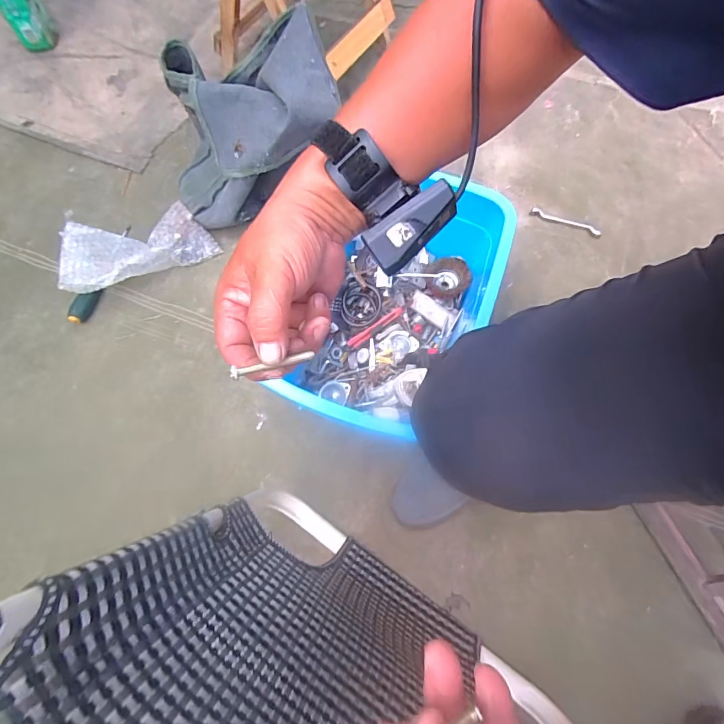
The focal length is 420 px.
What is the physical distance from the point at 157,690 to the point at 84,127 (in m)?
1.12

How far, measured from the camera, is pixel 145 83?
99.1 centimetres

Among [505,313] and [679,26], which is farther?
[505,313]

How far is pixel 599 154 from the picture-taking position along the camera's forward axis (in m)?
0.88

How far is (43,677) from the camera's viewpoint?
209mm

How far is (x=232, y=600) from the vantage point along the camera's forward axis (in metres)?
0.37

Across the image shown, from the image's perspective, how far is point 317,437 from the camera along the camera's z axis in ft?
2.31

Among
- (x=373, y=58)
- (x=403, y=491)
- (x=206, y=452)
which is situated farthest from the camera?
(x=373, y=58)

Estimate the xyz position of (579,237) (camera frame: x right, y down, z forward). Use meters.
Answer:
(0.420, -0.240, 0.811)

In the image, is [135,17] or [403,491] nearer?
[403,491]

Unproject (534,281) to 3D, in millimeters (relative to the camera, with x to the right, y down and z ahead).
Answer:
(324, -151, 793)

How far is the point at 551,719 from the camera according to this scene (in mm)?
532

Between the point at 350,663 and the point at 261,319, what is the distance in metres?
0.34

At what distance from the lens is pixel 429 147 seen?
0.972 ft

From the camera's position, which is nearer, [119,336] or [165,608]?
[165,608]

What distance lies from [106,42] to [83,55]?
65mm

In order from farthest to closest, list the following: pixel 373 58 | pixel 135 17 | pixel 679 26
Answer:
pixel 135 17 → pixel 373 58 → pixel 679 26

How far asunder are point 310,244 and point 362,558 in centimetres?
49.7

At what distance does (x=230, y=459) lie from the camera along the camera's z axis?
0.70 m

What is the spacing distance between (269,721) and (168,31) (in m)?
1.41

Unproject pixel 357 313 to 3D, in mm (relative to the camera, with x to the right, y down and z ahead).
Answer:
(-8, -85, 741)

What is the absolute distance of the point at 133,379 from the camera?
0.72 meters

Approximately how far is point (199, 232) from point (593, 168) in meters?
0.81
